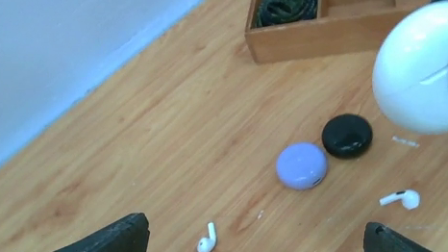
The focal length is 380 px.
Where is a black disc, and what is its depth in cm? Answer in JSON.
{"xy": [348, 133], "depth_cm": 36.2}
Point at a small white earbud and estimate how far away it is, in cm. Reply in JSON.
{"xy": [207, 244], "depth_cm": 35.3}
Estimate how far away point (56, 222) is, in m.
0.44
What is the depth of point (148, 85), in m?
0.53
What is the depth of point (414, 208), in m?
0.32
